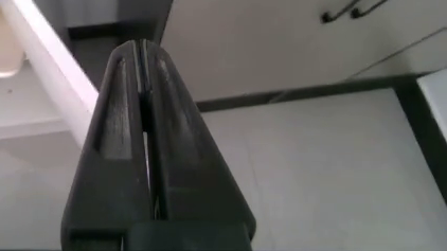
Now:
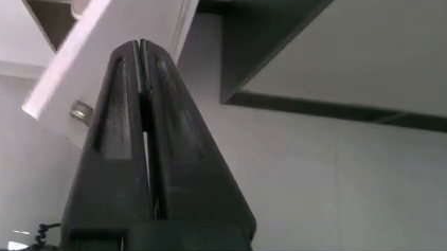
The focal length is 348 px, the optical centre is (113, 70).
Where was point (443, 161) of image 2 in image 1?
[330, 121]
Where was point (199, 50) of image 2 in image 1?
[101, 75]
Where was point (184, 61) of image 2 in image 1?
hidden
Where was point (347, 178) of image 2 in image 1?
[260, 159]
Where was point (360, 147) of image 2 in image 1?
[264, 128]
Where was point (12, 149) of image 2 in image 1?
out of view
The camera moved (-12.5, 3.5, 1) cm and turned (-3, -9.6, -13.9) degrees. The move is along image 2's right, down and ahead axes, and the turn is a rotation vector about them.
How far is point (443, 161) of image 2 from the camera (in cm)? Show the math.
In image 1: (330, 121)
Lens distortion: too large to triangulate
Depth by eye ≈ 98.6 cm
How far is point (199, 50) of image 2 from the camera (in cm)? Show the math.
In image 1: (101, 75)
Lens distortion: small
Without the rotation = (101, 75) rotated by (3, 9.6, 13.9) degrees = (160, 61)
Disparity in x = 160 - 199 = -39 px
Pixels from centre = 160 - 113 = 47 px
Depth = (focal length · move right - pixels from centre · move ahead) / disparity = (348 · (-12.5) - 47 · 1) / (-39) = (-4350 - 47) / (-39) = -4397 / (-39) = 112.7 cm
